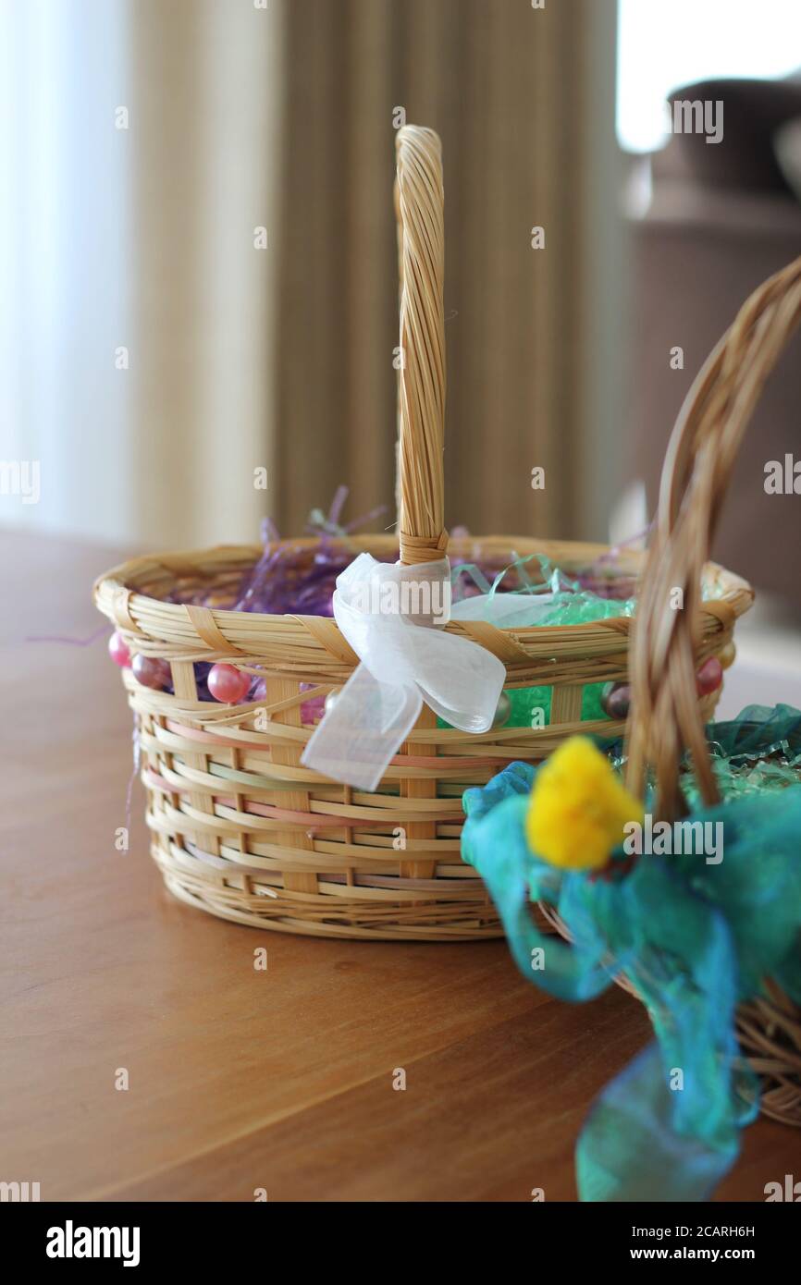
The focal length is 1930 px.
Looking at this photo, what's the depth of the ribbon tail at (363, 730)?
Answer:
About 71.8 centimetres
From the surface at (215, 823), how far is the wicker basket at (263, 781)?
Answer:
About 3.5 centimetres
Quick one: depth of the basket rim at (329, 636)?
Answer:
About 74.1 centimetres
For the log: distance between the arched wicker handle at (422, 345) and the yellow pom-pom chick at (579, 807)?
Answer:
About 22.6 centimetres
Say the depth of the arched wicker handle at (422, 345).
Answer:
About 72.6 centimetres
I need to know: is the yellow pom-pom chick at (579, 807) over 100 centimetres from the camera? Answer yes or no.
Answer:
No
